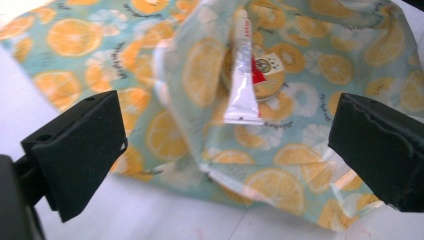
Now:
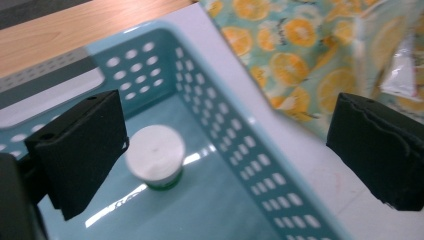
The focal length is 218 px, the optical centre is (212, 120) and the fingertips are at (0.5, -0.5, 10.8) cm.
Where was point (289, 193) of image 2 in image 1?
out of view
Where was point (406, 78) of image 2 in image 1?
[249, 98]
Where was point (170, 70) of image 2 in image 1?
out of view
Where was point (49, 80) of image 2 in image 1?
out of view
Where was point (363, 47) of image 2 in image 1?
[167, 89]
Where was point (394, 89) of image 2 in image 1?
[238, 114]
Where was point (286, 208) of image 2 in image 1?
out of view
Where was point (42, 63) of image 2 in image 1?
out of view
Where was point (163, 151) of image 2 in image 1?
out of view
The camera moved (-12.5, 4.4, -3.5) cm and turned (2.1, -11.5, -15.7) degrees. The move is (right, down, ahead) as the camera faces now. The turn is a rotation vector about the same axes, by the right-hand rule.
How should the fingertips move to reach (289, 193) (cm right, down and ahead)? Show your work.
Same point in image 1: out of view, so can't triangulate
Estimated depth ≈ 13.4 cm
Right of the camera = (x - centre x) · depth / focal length = (289 - 212) · 13.4 / 218 = 4.7 cm
Down from the camera = (y - centre y) · depth / focal length = (193 - 120) · 13.4 / 218 = 4.5 cm
Offset = (right, down, depth) - fingertips = (4.7, 4.5, 13.4) - (0.5, -0.5, 10.8) = (4.2, 5.0, 2.6) cm
Would the fingertips close on that exact spot? no
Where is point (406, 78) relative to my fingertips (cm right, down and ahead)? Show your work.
Same point in image 1: (249, 98)
Lens distortion: small
Corrected for the turn = (249, 98) rotated by (-2.1, 11.5, 15.7) degrees = (299, 123)
Disparity in x = 299 - 406 = -107 px
Pixels from centre = 299 - 212 = 87 px
Depth = (focal length · move right - pixels from centre · move ahead) / disparity = (218 · (-12.5) - 87 · (-3.5)) / (-107) = (-2725 - (-304.5)) / (-107) = -2420.5 / (-107) = 22.6 cm
Right of the camera ≈ 20.4 cm
Down from the camera ≈ -4.4 cm
Offset = (right, down, depth) - fingertips = (20.4, -4.4, 22.6) - (0.5, -0.5, 10.8) = (19.9, -3.9, 11.8) cm
Would the fingertips close on that exact spot? no
